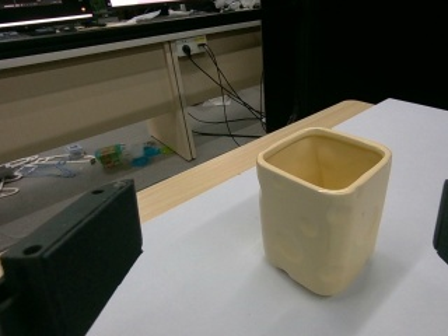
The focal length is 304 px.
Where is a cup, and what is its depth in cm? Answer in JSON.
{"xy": [323, 206], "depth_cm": 19.1}
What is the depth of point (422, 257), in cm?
27.1
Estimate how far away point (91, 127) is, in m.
1.368
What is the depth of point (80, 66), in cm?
124.1
